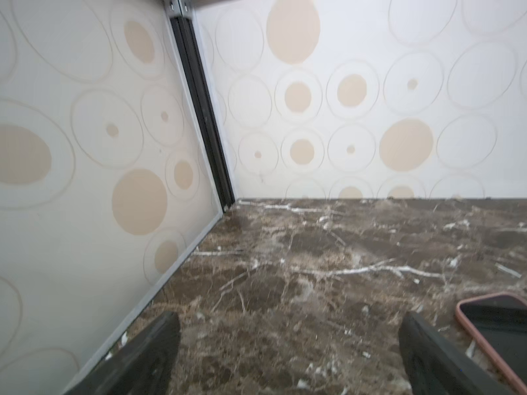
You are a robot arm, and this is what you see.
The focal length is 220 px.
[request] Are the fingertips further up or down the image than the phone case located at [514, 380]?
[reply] Up
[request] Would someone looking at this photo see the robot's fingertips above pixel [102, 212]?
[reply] No
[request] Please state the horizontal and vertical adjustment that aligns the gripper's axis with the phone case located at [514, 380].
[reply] Right 195 mm / down 130 mm
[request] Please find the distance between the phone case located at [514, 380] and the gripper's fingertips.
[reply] Approximately 238 mm
